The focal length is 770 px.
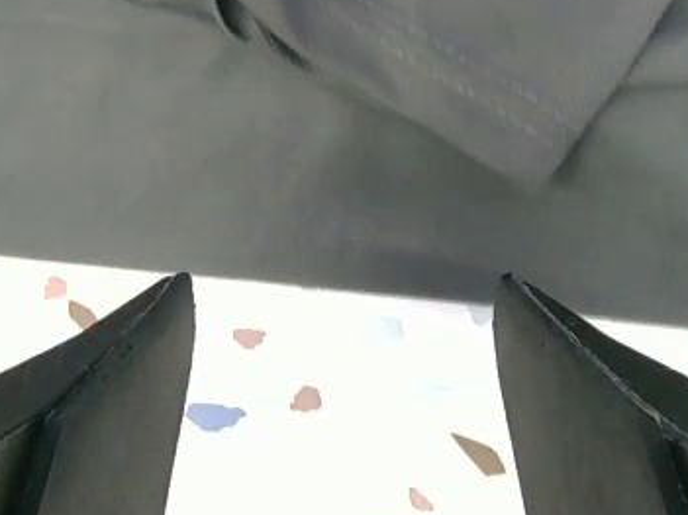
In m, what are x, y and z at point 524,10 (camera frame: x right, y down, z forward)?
(0.041, -0.056, 0.170)

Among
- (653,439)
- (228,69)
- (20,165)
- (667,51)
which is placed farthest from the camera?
(20,165)

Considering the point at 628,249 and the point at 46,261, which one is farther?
the point at 46,261

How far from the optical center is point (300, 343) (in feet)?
0.71

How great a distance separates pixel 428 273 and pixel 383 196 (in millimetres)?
23

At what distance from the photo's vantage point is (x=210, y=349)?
224 millimetres

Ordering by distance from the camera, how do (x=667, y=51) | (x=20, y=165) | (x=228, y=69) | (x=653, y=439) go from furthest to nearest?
1. (x=20, y=165)
2. (x=228, y=69)
3. (x=667, y=51)
4. (x=653, y=439)

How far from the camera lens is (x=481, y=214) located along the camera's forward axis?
191mm

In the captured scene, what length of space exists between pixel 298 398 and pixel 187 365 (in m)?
0.08

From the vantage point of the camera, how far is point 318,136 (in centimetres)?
19.2

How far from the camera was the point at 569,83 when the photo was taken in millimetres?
174

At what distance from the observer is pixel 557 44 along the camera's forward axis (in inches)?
6.74

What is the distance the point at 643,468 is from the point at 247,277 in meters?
0.14

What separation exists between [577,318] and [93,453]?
0.235 ft

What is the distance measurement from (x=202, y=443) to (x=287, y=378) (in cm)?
3.8

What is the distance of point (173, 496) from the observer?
24.8cm

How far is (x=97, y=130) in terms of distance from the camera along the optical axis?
0.20 metres

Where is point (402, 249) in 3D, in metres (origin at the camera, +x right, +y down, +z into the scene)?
(0.015, -0.002, 0.199)

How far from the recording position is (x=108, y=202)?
213mm

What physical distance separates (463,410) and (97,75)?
0.13 meters

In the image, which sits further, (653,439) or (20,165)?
(20,165)

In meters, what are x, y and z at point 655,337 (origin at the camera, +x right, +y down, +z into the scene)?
(0.078, 0.020, 0.193)
